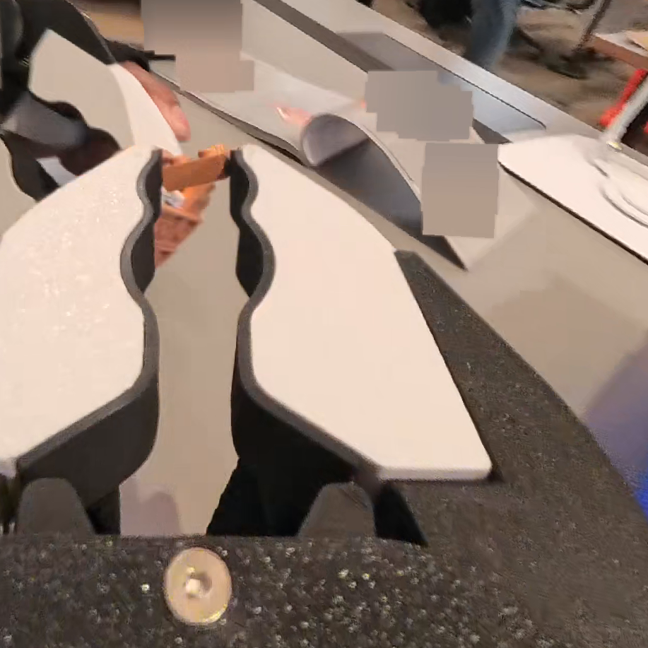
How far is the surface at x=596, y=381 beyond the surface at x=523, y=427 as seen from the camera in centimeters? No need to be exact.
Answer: 28 cm
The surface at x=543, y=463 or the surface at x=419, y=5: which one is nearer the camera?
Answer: the surface at x=543, y=463
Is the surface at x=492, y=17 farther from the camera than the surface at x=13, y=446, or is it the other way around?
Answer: the surface at x=492, y=17
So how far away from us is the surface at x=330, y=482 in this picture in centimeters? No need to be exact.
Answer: 7 cm
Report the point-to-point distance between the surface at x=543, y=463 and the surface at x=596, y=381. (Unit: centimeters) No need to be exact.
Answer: 30 cm
